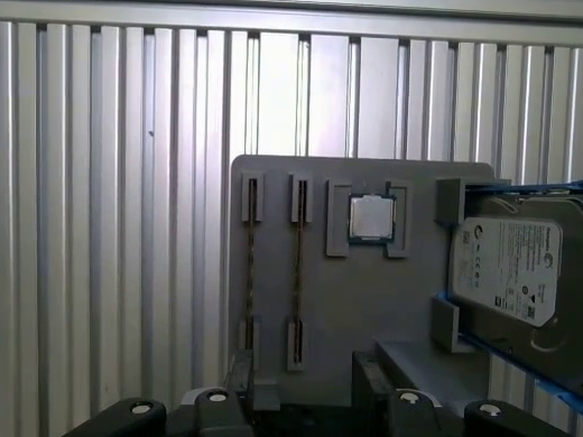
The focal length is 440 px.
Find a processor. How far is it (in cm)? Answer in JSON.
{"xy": [370, 219], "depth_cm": 33.1}
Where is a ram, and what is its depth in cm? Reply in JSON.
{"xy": [252, 254], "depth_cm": 33.9}
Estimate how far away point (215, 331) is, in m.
0.348
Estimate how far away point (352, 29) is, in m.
0.341
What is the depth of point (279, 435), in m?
0.282
